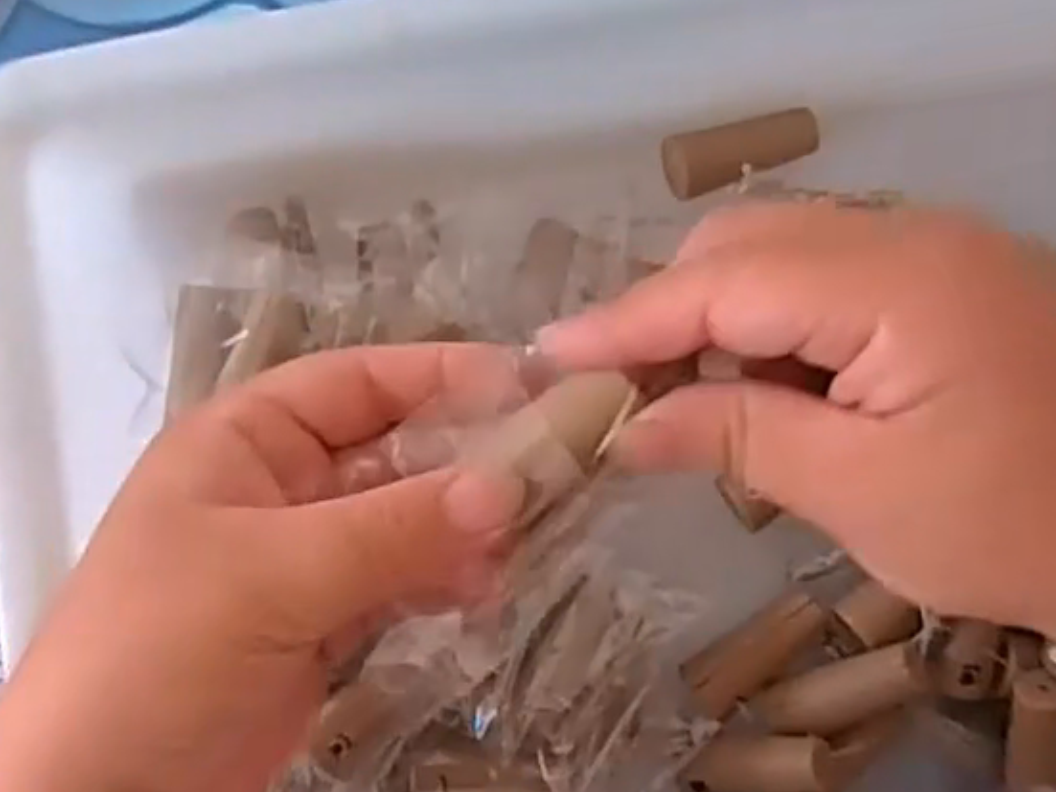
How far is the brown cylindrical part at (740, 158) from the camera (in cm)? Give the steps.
Edge pixels: (663, 171), (820, 136)
Real span ≈ 5.4 cm
Span in pixels = √((820 − 663)² + (171 − 136)²) = 161 px
Focal length ≈ 1160 px
Distance from the camera = focal length × real span / span in pixels = 1160 × 5.4 / 161 = 38.9 cm
